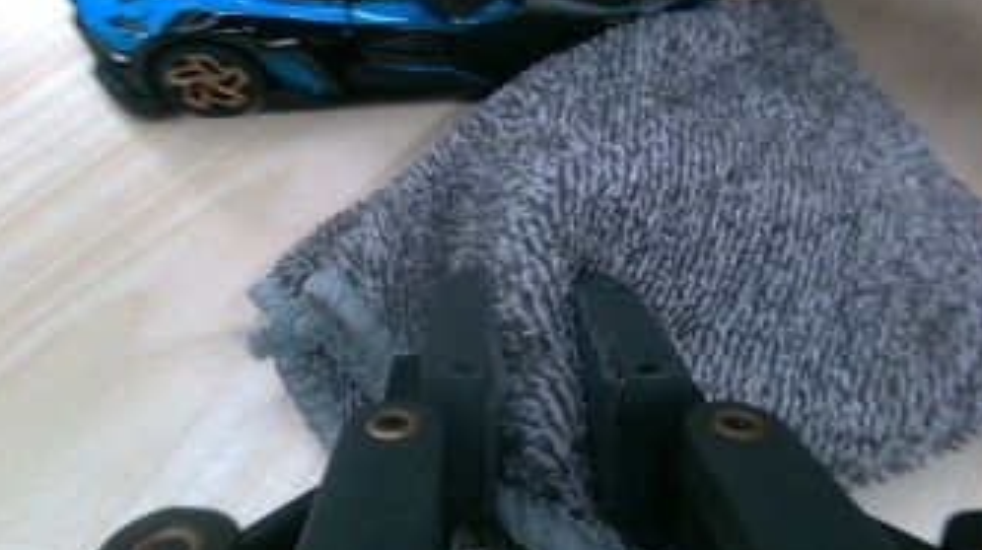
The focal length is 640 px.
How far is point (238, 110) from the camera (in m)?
0.15
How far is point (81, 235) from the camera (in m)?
0.13
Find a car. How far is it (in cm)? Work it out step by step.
Location: (238, 22)
Endpoints: (78, 22), (619, 22)
Span in pixels = 619 - 78 = 541 px
True span ≈ 11.6 cm
Distance from the camera = focal length × true span / span in pixels = 640 × 11.6 / 541 = 13.7 cm
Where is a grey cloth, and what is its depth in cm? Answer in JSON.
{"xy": [696, 161], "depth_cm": 10.8}
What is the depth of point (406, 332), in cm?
9.7
